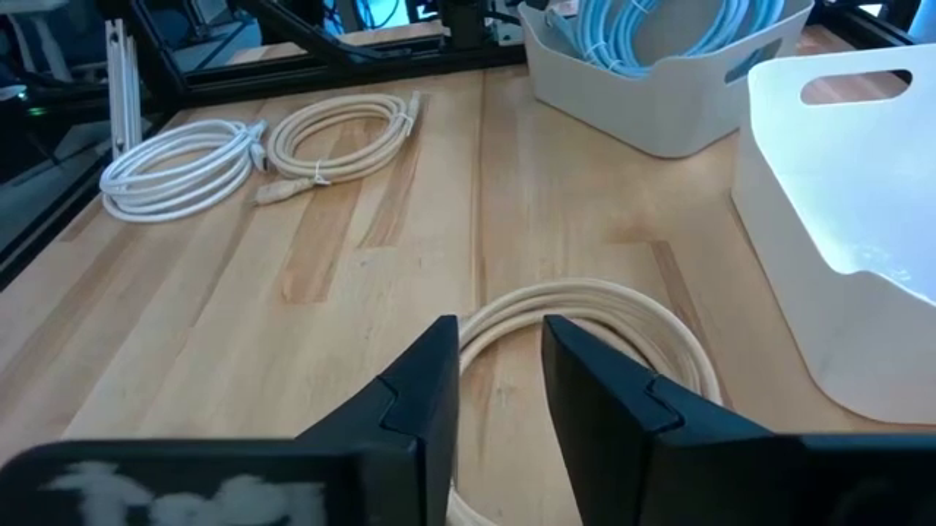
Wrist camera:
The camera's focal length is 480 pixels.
Gripper needs to go left or right to reach the white bin @ 834,195?
Answer: Right for the white bin @ 834,195.
Forward distance along the gripper's axis, fingertips to the white bin @ 834,195, in meters?
Answer: Approximately 0.197 m.
